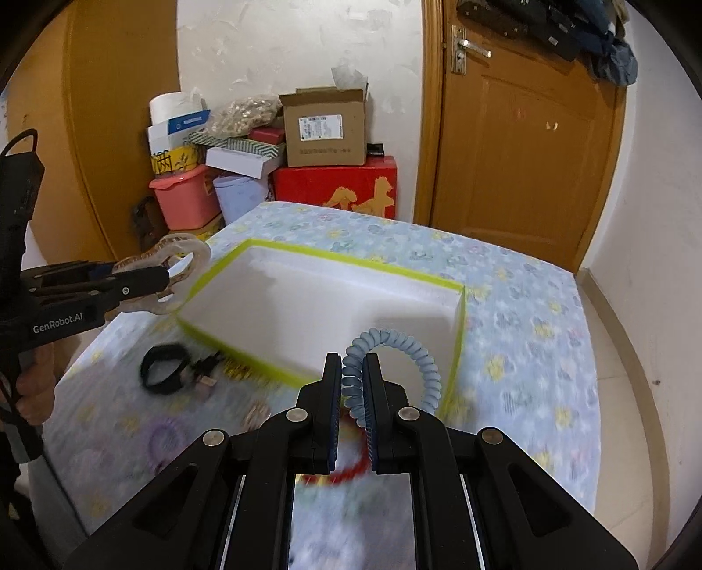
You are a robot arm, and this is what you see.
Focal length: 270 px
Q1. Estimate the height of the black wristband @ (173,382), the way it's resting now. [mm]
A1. 16mm

